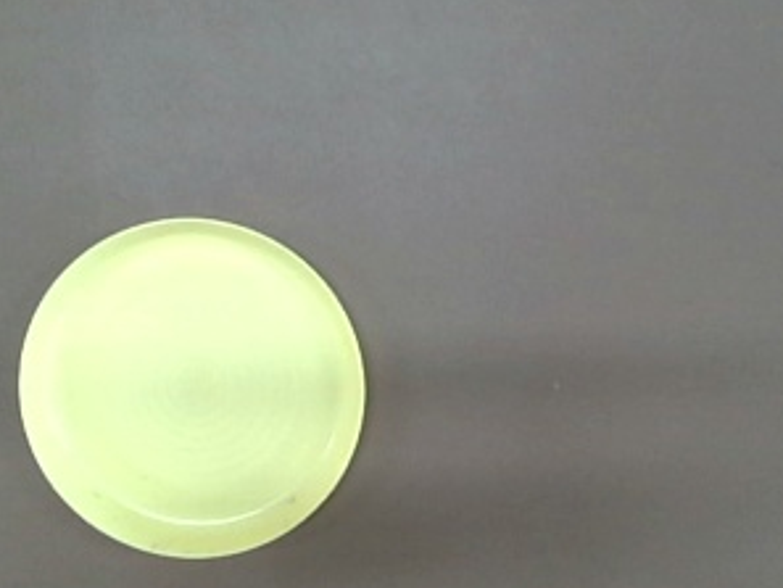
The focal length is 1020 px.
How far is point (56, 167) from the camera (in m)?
0.55
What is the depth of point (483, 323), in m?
0.56
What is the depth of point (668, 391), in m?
0.56
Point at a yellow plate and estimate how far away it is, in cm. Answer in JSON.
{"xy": [191, 367], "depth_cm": 56.0}
